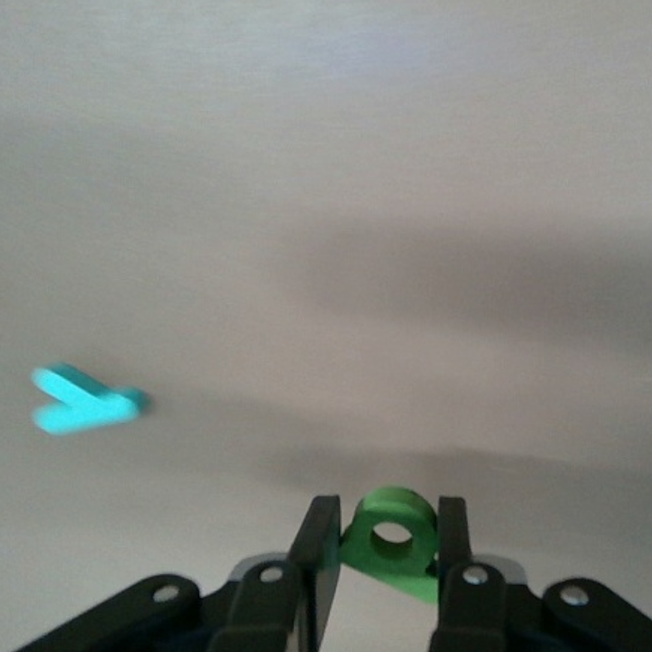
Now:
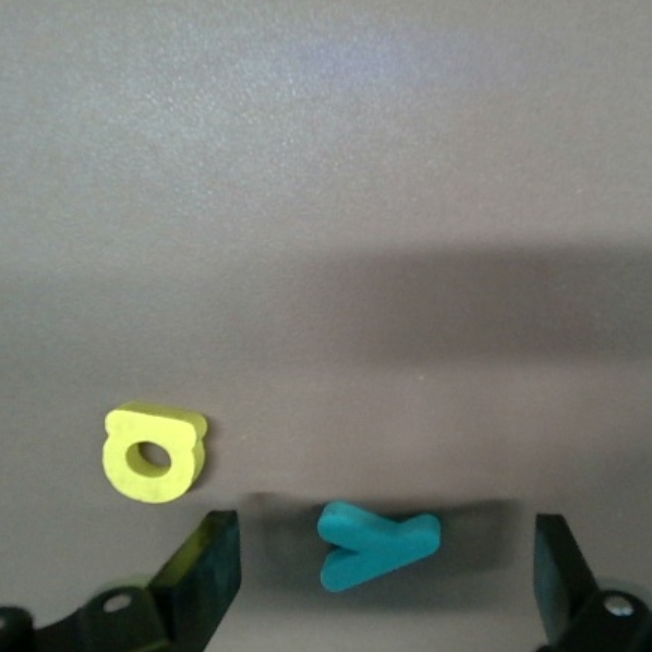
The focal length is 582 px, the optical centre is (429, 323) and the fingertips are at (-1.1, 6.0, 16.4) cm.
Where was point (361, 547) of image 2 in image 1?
[70, 401]
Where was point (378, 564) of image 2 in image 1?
[81, 416]
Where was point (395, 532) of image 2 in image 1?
[100, 396]
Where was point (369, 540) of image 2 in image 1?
[77, 397]
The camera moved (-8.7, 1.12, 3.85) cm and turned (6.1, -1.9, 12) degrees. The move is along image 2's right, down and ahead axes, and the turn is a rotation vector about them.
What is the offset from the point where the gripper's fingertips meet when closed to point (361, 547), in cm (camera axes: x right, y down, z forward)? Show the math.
Match in image 1: (70, 401)
Lens distortion: small
With the camera's turn undone = (70, 401) rotated by (-6.1, 1.9, -12) degrees = (117, 535)
Shift in x = 117 − 361 = -244 px
Pixels from centre = 117 − 429 = -312 px
Depth = (focal length × move right − pixels from centre × move ahead) ÷ shift = (582 × (-8.7) − (-312) × 3.85) ÷ (-244) = (-5063.4 − (-1201.2)) ÷ (-244) = -3862.2 ÷ (-244) = 15.8 cm
Right of the camera = (x − centre x) × depth ÷ focal length = (361 − 429) × 15.8 ÷ 582 = -1.8 cm
Down from the camera = (y − centre y) × depth ÷ focal length = (547 − 323) × 15.8 ÷ 582 = 6.1 cm
Offset = (right, down, depth) − fingertips = (-1.8, 6.1, 15.8) − (-1.1, 6.0, 16.4) = (-0.7, 0.1, -0.6) cm
Between the fingers? yes
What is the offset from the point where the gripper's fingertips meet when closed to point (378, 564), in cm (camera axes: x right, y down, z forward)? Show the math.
Match in image 1: (81, 416)
Lens distortion: small
With the camera's turn undone = (81, 416) rotated by (-6.1, 1.9, -12) degrees = (130, 548)
Shift in x = 130 − 378 = -248 px
Pixels from centre = 130 − 429 = -299 px
Depth = (focal length × move right − pixels from centre × move ahead) ÷ shift = (582 × (-8.7) − (-299) × 3.85) ÷ (-248) = (-5063.4 − (-1151.15)) ÷ (-248) = -3912.25 ÷ (-248) = 15.8 cm
Right of the camera = (x − centre x) × depth ÷ focal length = (378 − 429) × 15.8 ÷ 582 = -1.4 cm
Down from the camera = (y − centre y) × depth ÷ focal length = (564 − 323) × 15.8 ÷ 582 = 6.5 cm
Offset = (right, down, depth) − fingertips = (-1.4, 6.5, 15.8) − (-1.1, 6.0, 16.4) = (-0.3, 0.5, -0.6) cm
Between the fingers? yes
